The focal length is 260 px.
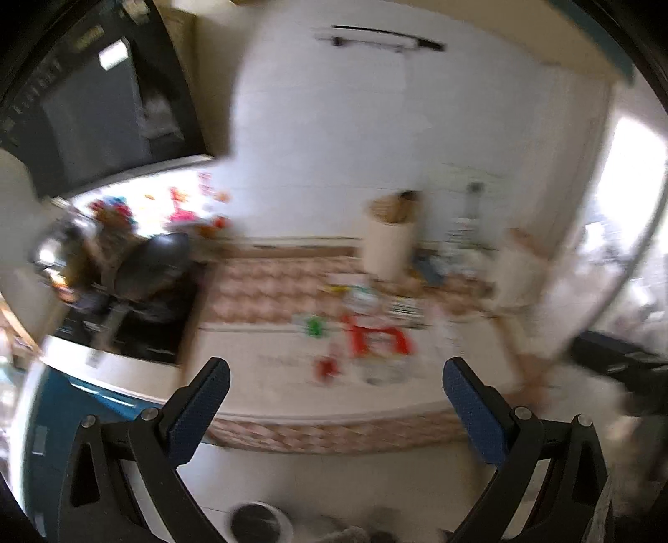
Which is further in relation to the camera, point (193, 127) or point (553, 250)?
point (553, 250)

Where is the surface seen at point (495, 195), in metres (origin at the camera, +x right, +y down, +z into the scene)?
(0.568, -0.303, 0.745)

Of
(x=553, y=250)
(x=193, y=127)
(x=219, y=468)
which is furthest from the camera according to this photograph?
(x=219, y=468)

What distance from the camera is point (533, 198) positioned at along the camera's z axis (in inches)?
24.89

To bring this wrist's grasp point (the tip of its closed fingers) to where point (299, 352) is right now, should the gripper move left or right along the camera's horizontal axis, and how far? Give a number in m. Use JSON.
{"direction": "left", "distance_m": 0.084}

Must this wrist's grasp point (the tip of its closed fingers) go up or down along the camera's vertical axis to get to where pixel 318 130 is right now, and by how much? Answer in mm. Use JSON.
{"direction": "up", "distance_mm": 443}

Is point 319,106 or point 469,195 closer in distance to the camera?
point 319,106

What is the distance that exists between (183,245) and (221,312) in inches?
9.44

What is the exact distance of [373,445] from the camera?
63.5 cm

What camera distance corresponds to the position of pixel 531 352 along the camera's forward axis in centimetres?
56.3

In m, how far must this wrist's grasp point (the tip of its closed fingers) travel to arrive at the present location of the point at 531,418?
0.10

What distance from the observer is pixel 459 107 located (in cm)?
54.8

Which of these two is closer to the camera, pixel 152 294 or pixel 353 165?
pixel 152 294

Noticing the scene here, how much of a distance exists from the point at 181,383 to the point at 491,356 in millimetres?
772

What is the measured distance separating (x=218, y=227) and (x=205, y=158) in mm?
293

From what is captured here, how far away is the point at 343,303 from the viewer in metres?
0.69

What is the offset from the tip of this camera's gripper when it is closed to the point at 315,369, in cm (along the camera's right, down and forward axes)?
(-4.6, 16.3, 41.3)

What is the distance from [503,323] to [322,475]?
3.263 feet

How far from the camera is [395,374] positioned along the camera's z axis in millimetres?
536

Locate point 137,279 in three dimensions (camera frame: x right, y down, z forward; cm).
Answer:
(-59.0, -0.3, 59.5)

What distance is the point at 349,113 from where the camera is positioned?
580mm

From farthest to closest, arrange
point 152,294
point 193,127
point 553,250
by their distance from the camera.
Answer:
point 553,250 > point 152,294 > point 193,127

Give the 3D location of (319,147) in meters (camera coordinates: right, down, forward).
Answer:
(-0.045, -0.372, 0.646)

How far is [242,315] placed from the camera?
64.6 cm

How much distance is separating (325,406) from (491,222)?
84.5 cm

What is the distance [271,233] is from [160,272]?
39.0cm

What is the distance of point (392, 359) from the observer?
0.56 meters
